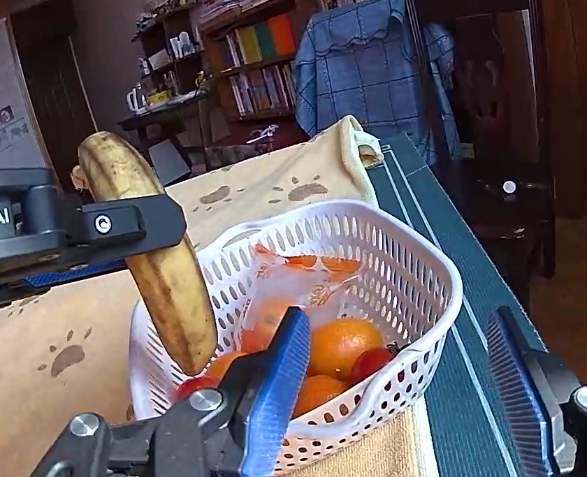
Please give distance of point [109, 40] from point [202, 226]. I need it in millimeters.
4289 millimeters.

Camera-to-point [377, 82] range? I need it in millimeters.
1311 millimeters.

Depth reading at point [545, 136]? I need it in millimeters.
997 millimeters.

